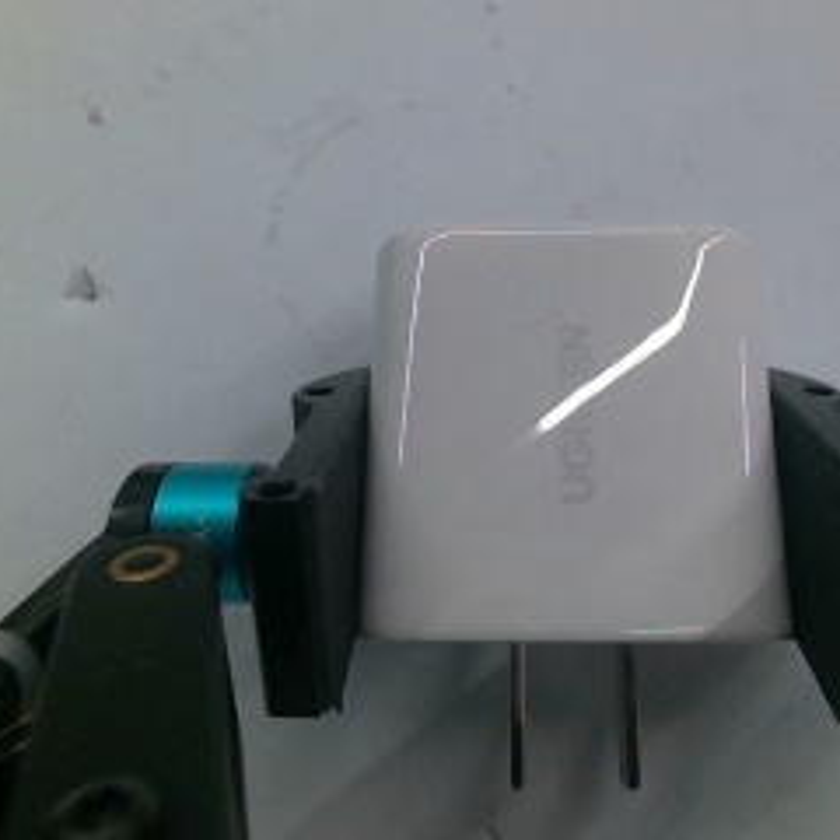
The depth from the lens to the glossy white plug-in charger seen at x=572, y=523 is 74 millimetres.
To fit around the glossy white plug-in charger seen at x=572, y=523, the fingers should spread 40 millimetres.
